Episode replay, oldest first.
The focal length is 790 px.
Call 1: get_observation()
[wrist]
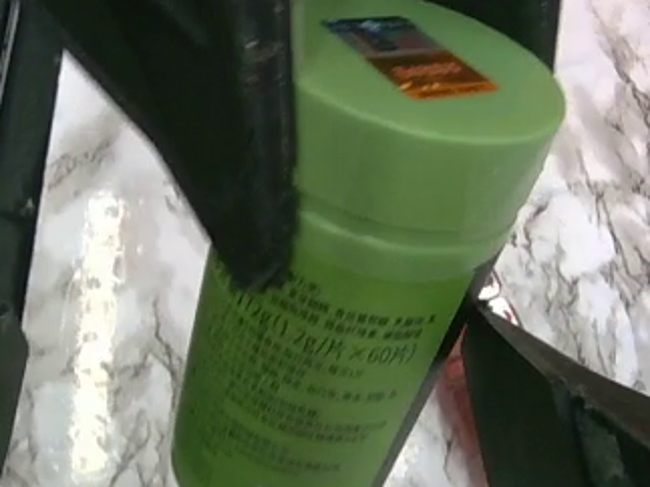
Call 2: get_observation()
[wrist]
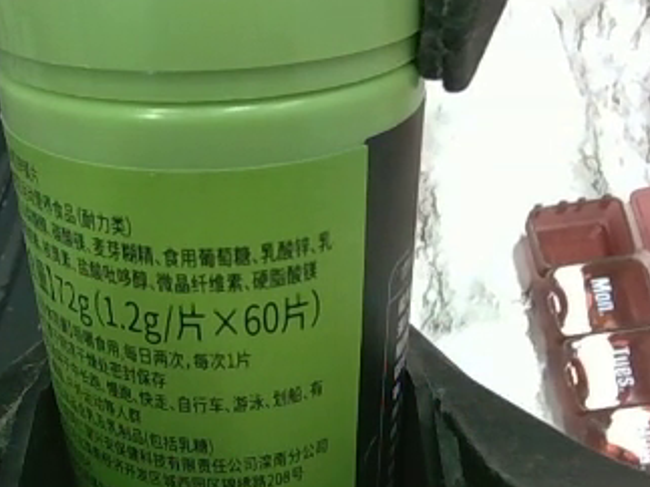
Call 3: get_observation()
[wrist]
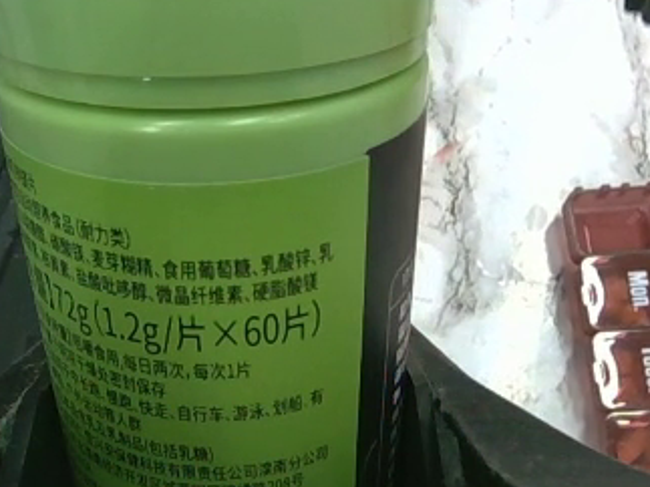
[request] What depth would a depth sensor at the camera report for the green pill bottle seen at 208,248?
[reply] The green pill bottle seen at 208,248 appears at a camera distance of 7.6 centimeters.
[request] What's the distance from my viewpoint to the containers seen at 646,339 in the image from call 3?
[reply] The image puts the containers seen at 646,339 in the image from call 3 at a depth of 29.2 centimeters.
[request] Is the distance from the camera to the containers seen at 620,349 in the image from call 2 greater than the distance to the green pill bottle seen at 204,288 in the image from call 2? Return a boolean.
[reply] true
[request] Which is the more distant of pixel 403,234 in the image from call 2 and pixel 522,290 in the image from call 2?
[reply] Depth comparison of pixel 403,234 in the image from call 2 and pixel 522,290 in the image from call 2: the farther is pixel 522,290 in the image from call 2.
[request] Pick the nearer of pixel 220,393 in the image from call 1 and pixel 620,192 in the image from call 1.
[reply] Weighing pixel 220,393 in the image from call 1 against pixel 620,192 in the image from call 1 for camera distance, the nearer is pixel 220,393 in the image from call 1.
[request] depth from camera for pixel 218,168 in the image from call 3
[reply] The estimated depth of pixel 218,168 in the image from call 3 from the camera is 7.1 centimeters.
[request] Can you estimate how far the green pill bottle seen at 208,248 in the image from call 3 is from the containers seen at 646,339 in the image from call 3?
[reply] Measured in 3D, the distance from the containers seen at 646,339 in the image from call 3 to the green pill bottle seen at 208,248 in the image from call 3 is 25.3 centimeters.
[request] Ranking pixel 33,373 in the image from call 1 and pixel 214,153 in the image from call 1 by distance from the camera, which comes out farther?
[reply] Of pixel 33,373 in the image from call 1 and pixel 214,153 in the image from call 1, the one with the larger depth is pixel 33,373 in the image from call 1.
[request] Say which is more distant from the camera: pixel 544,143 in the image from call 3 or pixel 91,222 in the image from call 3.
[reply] Between pixel 544,143 in the image from call 3 and pixel 91,222 in the image from call 3, the more distant from the lens is pixel 544,143 in the image from call 3.
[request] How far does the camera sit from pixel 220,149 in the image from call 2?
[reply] Relative to the camera, pixel 220,149 in the image from call 2 sits at a depth of 7.1 centimeters.
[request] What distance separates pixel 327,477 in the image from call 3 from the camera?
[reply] The image puts pixel 327,477 in the image from call 3 at a depth of 9.5 centimeters.
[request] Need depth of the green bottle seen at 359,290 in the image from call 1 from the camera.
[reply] From where the picture was taken, the green bottle seen at 359,290 in the image from call 1 is about 12.0 centimeters away.
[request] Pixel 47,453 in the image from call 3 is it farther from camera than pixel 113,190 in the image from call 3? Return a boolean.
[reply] true
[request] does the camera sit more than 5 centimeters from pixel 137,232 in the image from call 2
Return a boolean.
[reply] true
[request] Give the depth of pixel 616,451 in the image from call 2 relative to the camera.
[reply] Looking through the camera, pixel 616,451 in the image from call 2 is about 29.2 centimeters away.
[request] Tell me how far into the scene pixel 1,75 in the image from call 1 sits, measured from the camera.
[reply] The camera is separated from pixel 1,75 in the image from call 1 by 41.3 centimeters.
